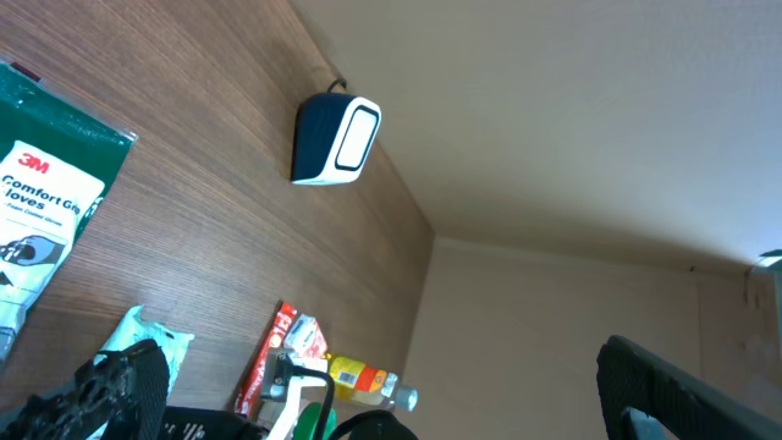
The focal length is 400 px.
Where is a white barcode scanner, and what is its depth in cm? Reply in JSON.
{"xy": [337, 117], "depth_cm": 46.4}
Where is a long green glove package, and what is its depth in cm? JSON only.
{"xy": [64, 152], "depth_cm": 26.4}
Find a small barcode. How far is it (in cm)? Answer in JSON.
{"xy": [348, 378], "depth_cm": 60.7}
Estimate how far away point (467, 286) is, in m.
1.08
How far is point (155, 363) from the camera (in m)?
0.08
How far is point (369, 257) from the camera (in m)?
0.76
